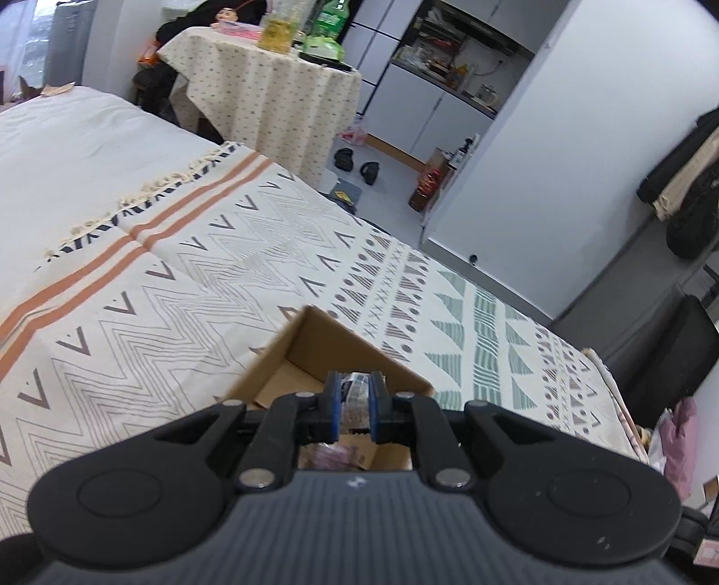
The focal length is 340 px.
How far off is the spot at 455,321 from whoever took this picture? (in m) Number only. 0.618
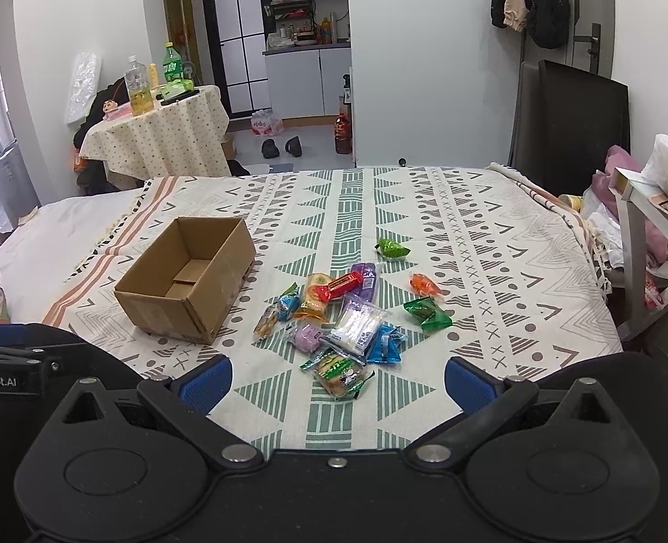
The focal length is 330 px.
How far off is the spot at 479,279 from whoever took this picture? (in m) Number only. 0.530
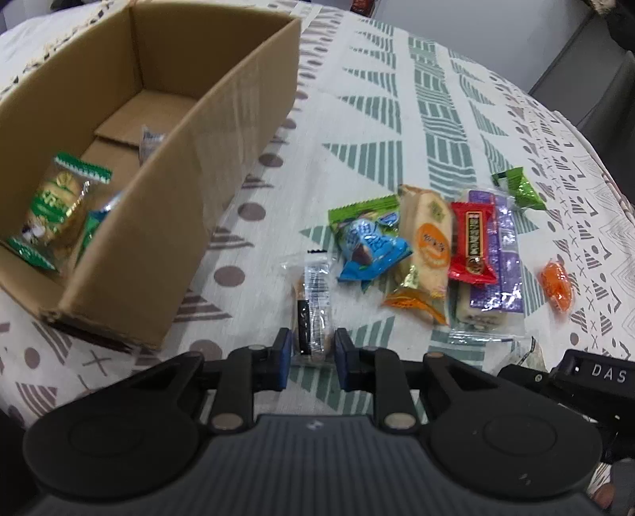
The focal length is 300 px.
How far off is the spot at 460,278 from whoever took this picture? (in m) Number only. 0.177
